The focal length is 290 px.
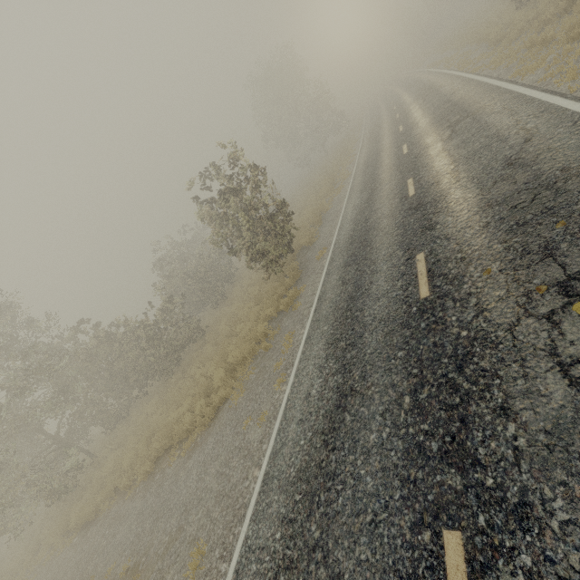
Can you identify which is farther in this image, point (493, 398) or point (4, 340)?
point (4, 340)

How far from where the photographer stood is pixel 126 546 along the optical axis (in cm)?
832

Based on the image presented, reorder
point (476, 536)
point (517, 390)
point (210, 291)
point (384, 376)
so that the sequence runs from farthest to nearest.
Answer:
point (210, 291)
point (384, 376)
point (517, 390)
point (476, 536)

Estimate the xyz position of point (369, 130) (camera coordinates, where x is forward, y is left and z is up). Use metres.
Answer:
(27.56, -7.54, 15.20)

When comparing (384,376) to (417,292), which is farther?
(417,292)

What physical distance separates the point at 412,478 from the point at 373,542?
0.80 meters

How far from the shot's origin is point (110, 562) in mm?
8414

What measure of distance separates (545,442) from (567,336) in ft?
4.02

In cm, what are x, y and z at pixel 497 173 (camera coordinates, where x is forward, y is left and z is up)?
(641, -458, 258)

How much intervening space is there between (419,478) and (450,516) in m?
0.48

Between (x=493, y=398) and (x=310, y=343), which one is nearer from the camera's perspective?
(x=493, y=398)

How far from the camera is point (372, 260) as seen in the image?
802 cm

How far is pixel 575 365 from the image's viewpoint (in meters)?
2.95

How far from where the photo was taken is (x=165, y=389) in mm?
17016

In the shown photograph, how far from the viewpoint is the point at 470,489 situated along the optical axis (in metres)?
2.88

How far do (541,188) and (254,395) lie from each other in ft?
26.2

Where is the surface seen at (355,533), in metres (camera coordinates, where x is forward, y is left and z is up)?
(3.42, -0.77, -2.87)

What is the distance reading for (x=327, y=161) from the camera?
111 ft

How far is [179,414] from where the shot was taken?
11.5 meters

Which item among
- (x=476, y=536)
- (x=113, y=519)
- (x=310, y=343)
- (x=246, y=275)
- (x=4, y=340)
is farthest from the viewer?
(x=246, y=275)
